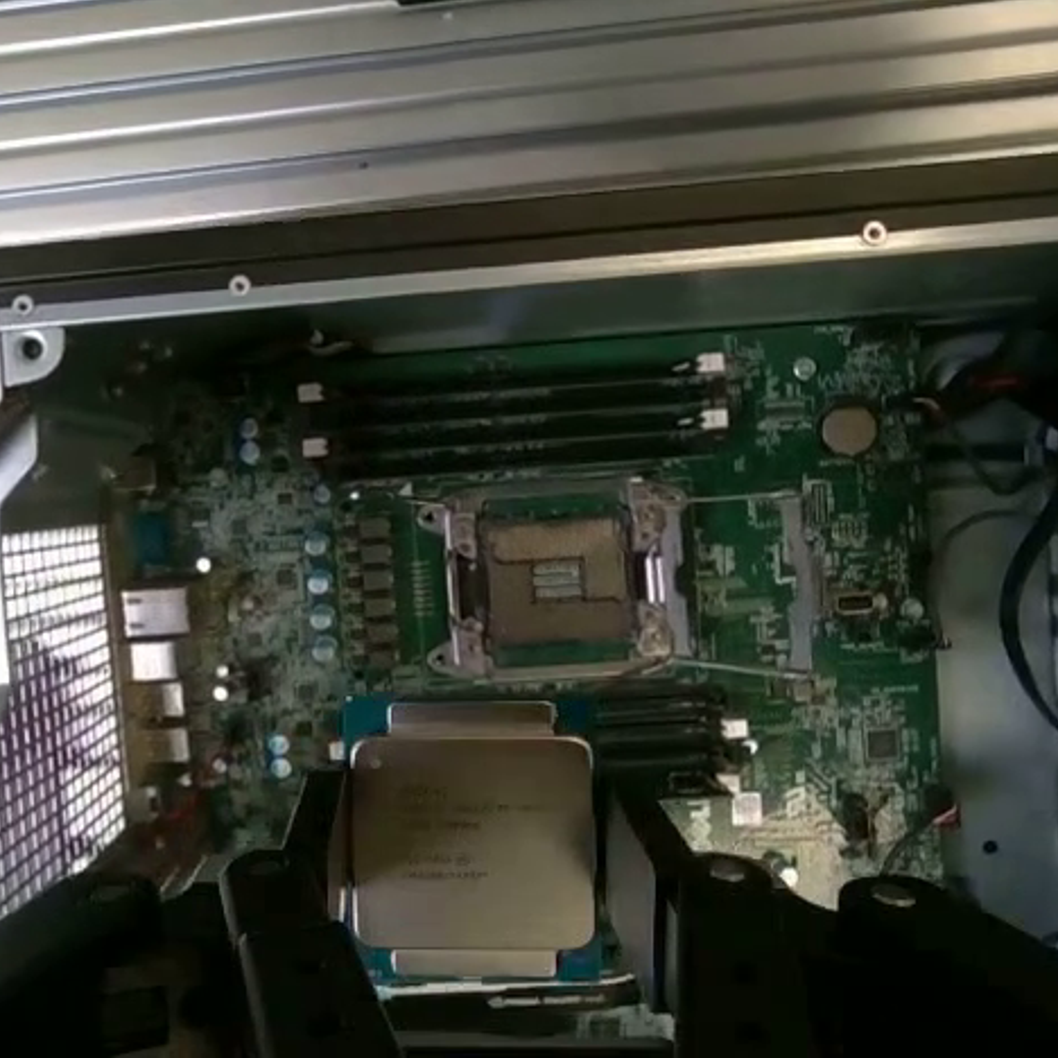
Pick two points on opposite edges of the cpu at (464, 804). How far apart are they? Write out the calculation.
Actual size ≈ 4.2 cm
Edges: (463, 703), (466, 974)
Apparent size = √((466 − 463)² + (974 − 703)²) = 271 px
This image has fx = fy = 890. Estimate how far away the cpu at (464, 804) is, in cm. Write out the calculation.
Distance from the camera = focal length × actual size ÷ apparent size = 890 × 4.2 ÷ 271 = 13.8 cm
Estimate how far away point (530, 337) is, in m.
0.34
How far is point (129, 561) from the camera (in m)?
0.34
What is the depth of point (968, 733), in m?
0.36
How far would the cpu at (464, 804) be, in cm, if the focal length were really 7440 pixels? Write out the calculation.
Distance from the camera = focal length × actual size ÷ apparent size = 7440 × 4.2 ÷ 271 = 115.3 cm
